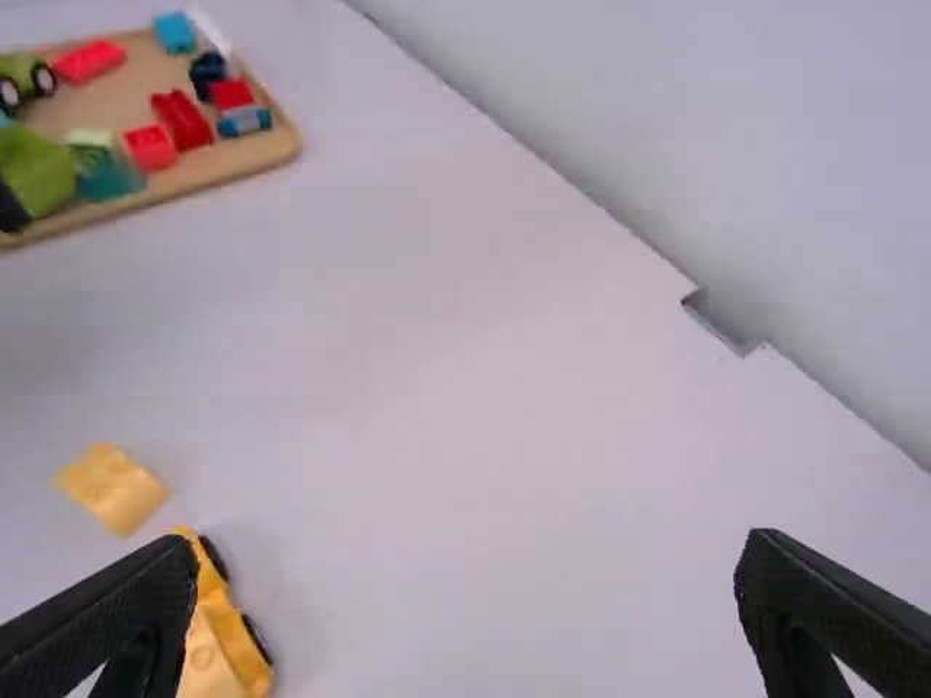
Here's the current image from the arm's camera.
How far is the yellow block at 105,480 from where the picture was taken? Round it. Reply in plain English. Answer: From where the picture was taken, the yellow block at 105,480 is about 0.31 metres away.
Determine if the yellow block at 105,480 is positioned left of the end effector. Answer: Yes.
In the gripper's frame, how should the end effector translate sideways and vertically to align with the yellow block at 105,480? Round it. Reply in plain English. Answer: The in-plane displacement from the gripper axis to the yellow block at 105,480 amounts to 0.20 metres left and 0.12 metres down.
